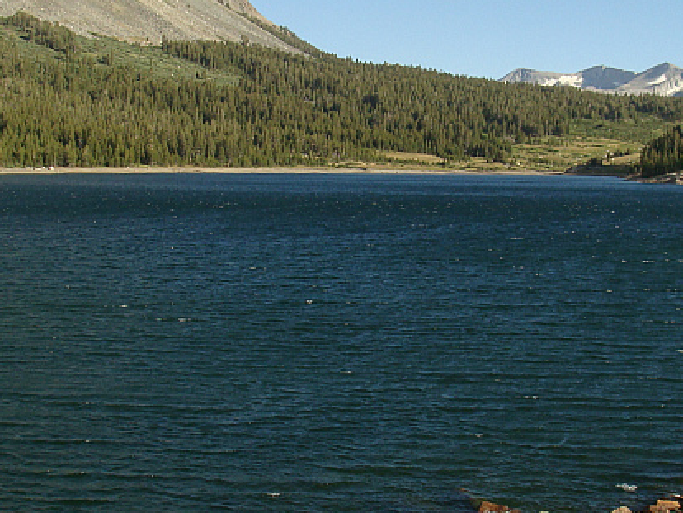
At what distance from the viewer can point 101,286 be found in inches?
2621

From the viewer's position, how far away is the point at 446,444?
31790 millimetres

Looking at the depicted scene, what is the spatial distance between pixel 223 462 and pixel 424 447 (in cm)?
739

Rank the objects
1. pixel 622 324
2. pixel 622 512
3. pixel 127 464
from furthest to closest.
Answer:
pixel 622 324, pixel 127 464, pixel 622 512

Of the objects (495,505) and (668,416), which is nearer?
(495,505)

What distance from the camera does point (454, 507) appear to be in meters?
26.3

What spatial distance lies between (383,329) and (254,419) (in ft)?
64.3

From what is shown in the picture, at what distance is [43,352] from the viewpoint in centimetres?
4484

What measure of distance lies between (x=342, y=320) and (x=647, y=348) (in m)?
18.5

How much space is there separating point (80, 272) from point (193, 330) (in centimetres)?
2635

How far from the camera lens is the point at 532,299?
64215 mm

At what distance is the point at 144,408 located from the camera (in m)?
35.4

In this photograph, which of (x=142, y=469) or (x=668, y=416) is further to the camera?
(x=668, y=416)

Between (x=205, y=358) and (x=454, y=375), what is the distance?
41.9ft

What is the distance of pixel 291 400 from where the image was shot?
3710 centimetres

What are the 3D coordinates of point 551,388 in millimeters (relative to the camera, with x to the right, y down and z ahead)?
(9794, 6157, 39796)

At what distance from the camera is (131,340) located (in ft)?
157

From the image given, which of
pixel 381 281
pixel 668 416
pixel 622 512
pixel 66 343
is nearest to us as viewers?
pixel 622 512

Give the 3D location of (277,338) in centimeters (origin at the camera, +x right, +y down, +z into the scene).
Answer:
(-368, 477, 4916)

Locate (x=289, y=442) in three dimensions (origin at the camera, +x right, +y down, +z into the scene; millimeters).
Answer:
(-1931, 6911, 31613)

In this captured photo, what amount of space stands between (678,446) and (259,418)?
16.1 m

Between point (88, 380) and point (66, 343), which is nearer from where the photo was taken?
point (88, 380)

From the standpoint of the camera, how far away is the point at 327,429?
33244 millimetres
